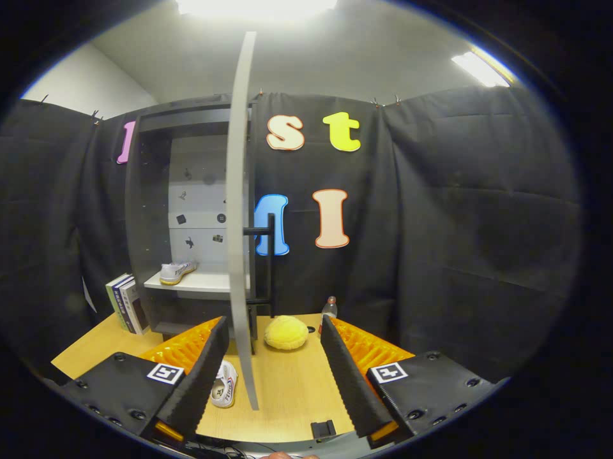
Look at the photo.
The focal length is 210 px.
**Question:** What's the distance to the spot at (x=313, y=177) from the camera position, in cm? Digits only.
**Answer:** 87.0

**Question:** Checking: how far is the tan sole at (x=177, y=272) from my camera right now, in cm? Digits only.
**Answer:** 55.3

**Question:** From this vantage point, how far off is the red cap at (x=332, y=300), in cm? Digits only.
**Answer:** 73.7

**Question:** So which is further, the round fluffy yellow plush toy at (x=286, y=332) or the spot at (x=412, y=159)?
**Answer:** spot at (x=412, y=159)

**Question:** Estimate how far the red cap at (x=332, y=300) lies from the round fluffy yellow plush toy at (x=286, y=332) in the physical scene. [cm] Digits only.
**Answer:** 21.7

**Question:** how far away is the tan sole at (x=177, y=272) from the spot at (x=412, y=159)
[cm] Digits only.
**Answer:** 104.2

